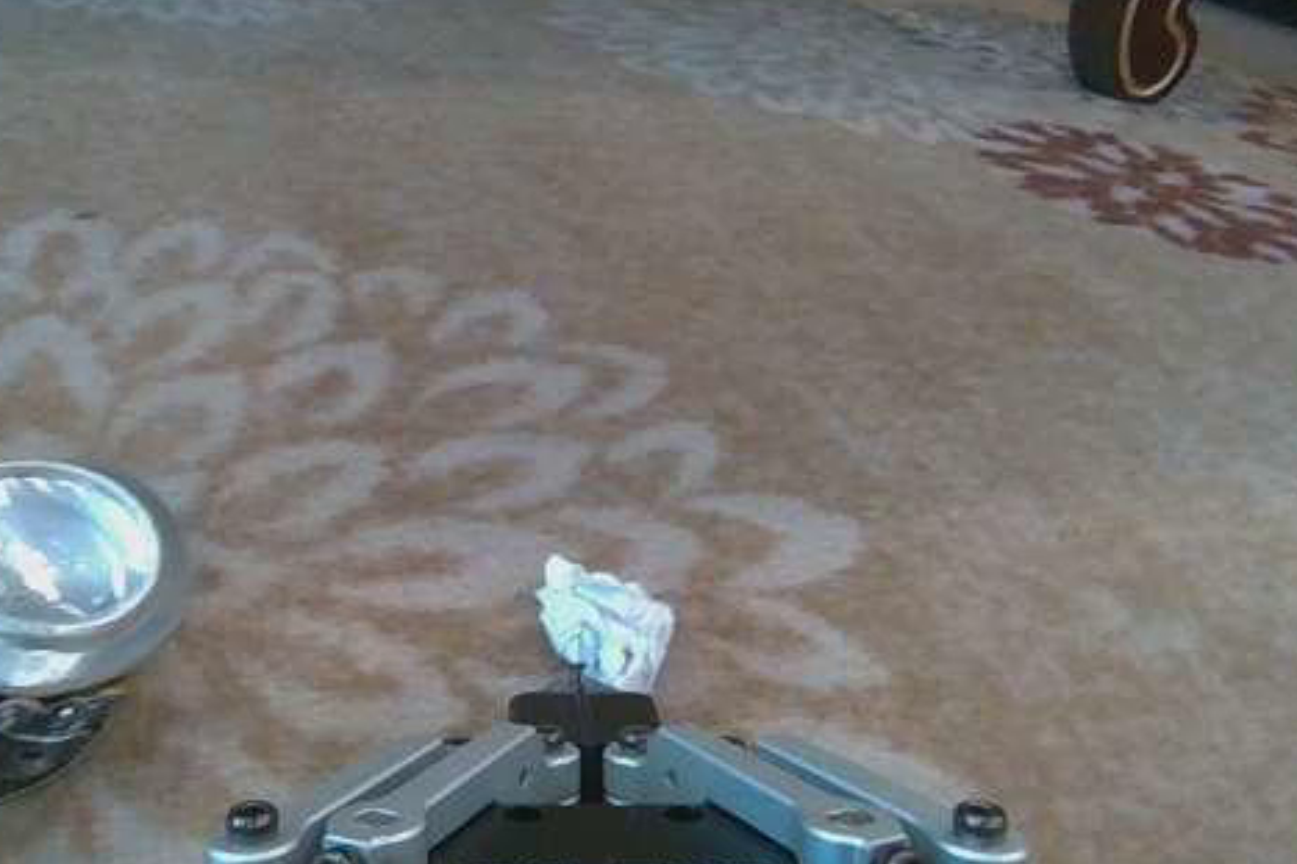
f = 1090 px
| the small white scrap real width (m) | 0.03 |
